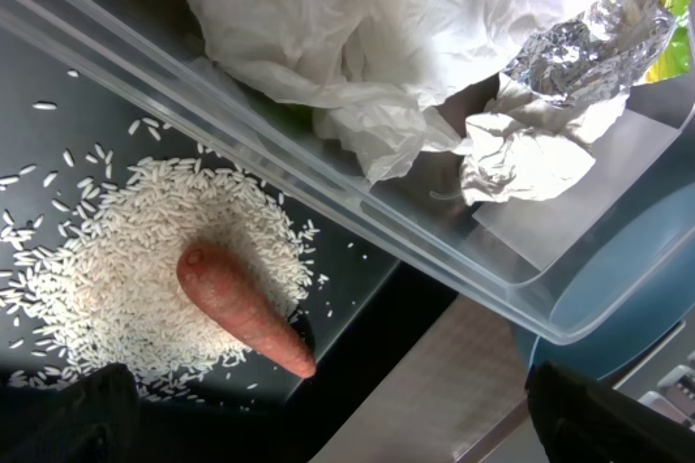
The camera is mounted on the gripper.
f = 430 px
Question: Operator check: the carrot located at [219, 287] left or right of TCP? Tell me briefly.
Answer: From what I can see, left.

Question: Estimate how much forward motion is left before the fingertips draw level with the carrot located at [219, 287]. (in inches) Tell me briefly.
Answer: Around 3.2 inches forward.

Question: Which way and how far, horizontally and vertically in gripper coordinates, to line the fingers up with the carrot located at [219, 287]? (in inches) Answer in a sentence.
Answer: It's 1.8 inches left and 1.1 inches down.

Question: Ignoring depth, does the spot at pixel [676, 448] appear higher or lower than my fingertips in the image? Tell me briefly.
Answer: In the image, the spot at pixel [676, 448] appears lower than the fingertips.

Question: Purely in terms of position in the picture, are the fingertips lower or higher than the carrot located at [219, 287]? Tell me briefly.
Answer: The fingertips are lower in the picture.

